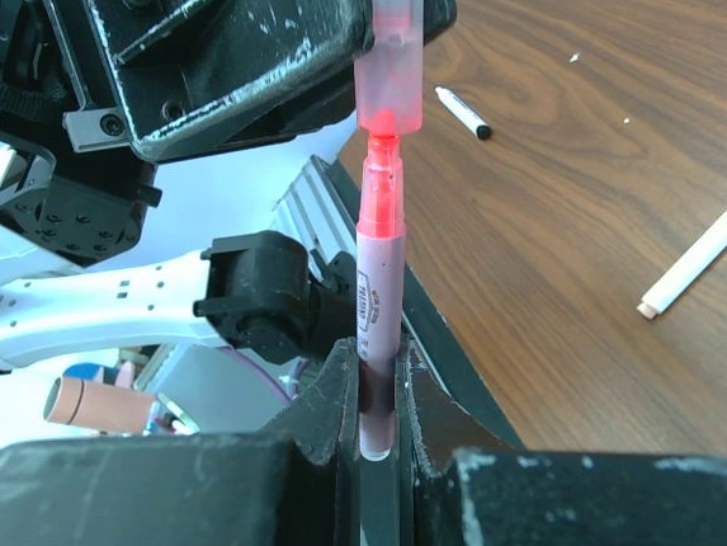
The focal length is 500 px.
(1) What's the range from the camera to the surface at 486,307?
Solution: About 14.6 in.
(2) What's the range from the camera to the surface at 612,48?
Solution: About 14.5 in.
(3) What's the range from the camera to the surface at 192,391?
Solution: About 26.8 in.
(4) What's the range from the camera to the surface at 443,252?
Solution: About 16.8 in.
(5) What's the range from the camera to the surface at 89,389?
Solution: About 27.4 in.
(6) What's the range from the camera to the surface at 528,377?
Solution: About 12.7 in.
